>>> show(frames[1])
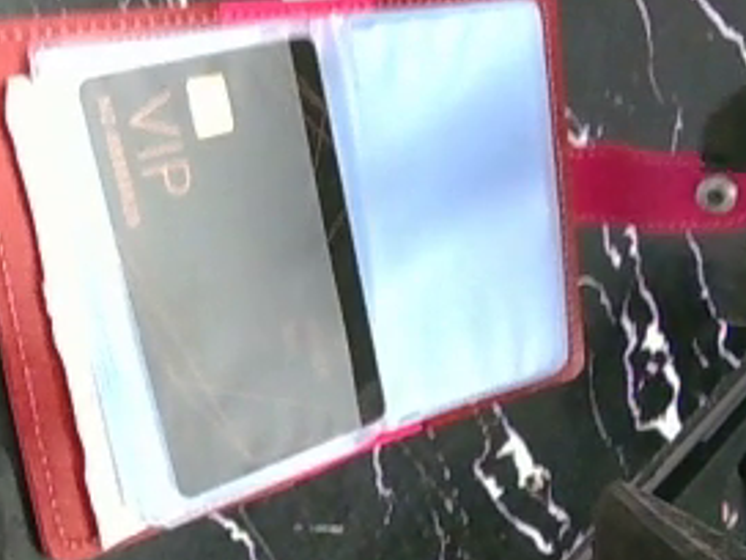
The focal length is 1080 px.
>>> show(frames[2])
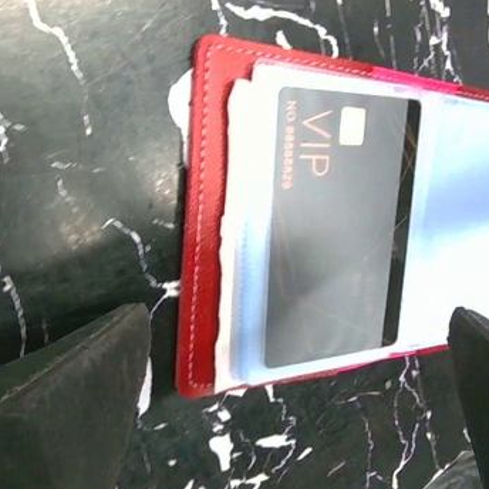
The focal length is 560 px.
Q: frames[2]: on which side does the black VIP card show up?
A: right
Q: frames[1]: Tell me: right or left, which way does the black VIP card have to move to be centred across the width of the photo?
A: right
